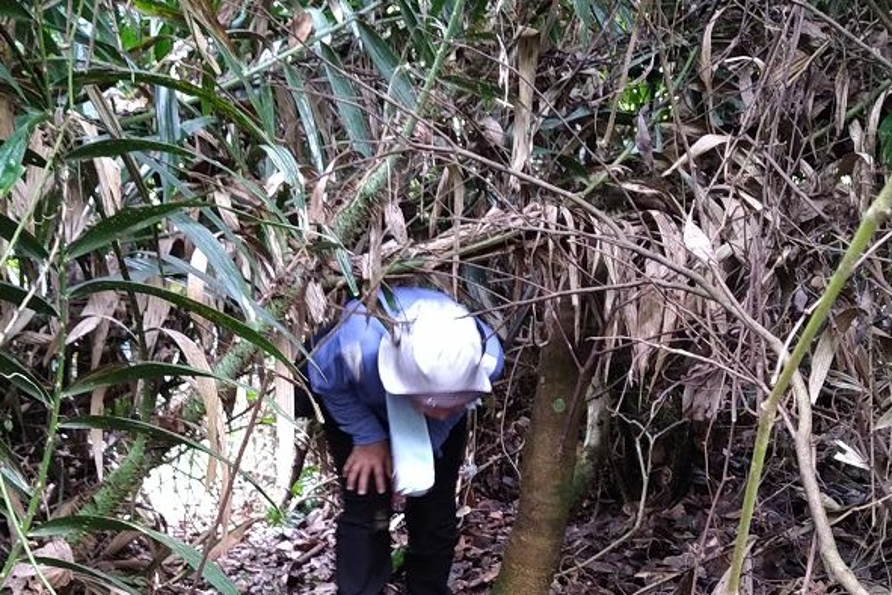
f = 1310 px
1. Would you mind estimating how wide the white bucket hat at pixel (433, 352) is? (Unit: cm)
Approximately 25 centimeters.
2. I'd like to know the width of the jacket sleeve at pixel (349, 376). (Unit: cm)
Approximately 16 centimeters.
3. how far is the white bucket hat at pixel (433, 352) from the dark hiking pant at pixel (376, 532) in real life
(Unit: cm)
Approximately 55 centimeters.
4. Estimate depth: the white bucket hat at pixel (433, 352). (Unit: cm)
Approximately 299 centimeters.
